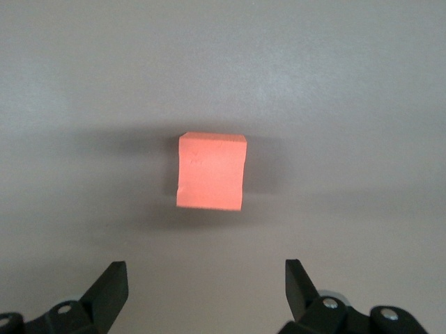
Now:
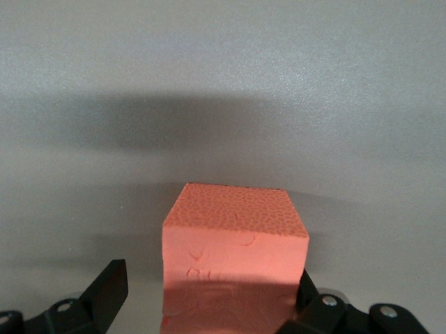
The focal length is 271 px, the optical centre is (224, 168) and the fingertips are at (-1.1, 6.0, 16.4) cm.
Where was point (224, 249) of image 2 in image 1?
[208, 150]
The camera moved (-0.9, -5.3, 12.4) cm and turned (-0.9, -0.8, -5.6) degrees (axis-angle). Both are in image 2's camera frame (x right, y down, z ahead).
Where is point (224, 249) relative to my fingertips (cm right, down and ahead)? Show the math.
Same point in image 1: (208, 150)
Lens distortion: small
With the camera's turn undone = (208, 150) rotated by (0.9, 0.8, 5.6) degrees = (214, 144)
Shift in y = 144 - 249 = -105 px
Pixels from centre = 144 - 168 = -24 px
Depth = (focal length * move down - pixels from centre * move ahead) / shift = (271 * (-5.3) - (-24) * 12.4) / (-105) = (-1436.3 - (-297.6)) / (-105) = -1138.7 / (-105) = 10.8 cm
Right of the camera = (x - centre x) * depth / focal length = (224 - 224) * 10.8 / 271 = 0.0 cm
Down from the camera = (y - centre y) * depth / focal length = (249 - 168) * 10.8 / 271 = 3.2 cm
From the fingertips = (right, down, depth) - fingertips = (0.0, 3.2, 10.8) - (-1.1, 6.0, 16.4) = (1.1, -2.8, -5.6) cm
Between the fingers? no
